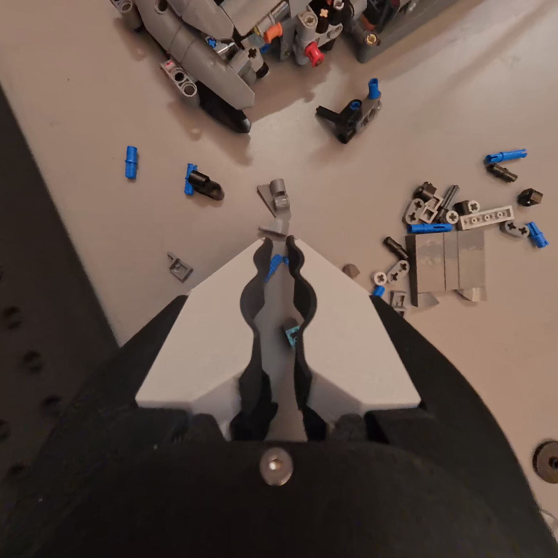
distance the spot at (557, 36) and the grey tile block seen at (449, 261)
Roughly is fine. Reply in plain English.
Answer: It comes to 0.16 m.
What's the depth of the grey tile block seen at (449, 261) in this frame? Roughly is fine. Reply in plain English.
Answer: Estimated at 0.16 m.
What's the depth of the spot at (122, 29) in this frame? Roughly is fine. Reply in plain English.
Answer: Its depth is about 0.15 m.
What's the as-the-crow-flies distance from the spot at (122, 29) to the spot at (92, 101)? Roughly is fine. Reply in plain English.
Answer: 0.04 m
Which is closest to the camera between the spot at (71, 296) and the spot at (469, 84)? Reply in plain English.
Answer: The nearer one is the spot at (71, 296).
Guess how far the spot at (17, 304) is from the lens. Roughly is fine. Reply in plain English.
Answer: It's roughly 0.13 m from the lens.
